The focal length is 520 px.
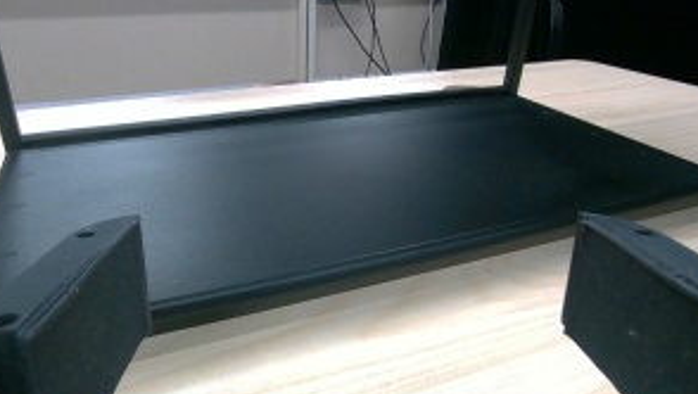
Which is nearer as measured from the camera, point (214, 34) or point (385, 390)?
point (385, 390)

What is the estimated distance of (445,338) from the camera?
186 mm

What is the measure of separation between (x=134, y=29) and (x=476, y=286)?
1.41 m

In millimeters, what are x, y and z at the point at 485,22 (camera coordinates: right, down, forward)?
(352, -453, 1368)

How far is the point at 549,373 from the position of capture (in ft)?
0.57

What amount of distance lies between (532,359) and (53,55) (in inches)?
58.43

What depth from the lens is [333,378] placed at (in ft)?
0.55

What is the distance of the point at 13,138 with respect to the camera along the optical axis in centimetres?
29.1

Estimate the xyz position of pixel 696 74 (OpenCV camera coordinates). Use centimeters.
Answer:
(67.8, -23.9, 105.2)

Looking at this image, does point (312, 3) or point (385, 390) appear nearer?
point (385, 390)

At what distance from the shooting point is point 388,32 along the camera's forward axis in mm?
1731

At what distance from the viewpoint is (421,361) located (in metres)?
0.17

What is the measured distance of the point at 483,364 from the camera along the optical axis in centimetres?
17.6

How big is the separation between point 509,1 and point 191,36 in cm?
86.0

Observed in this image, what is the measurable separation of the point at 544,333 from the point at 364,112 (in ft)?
0.73

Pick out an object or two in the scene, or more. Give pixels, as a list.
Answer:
- two-tier black metal rack (288, 191)

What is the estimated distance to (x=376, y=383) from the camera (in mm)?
167

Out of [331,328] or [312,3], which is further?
[312,3]
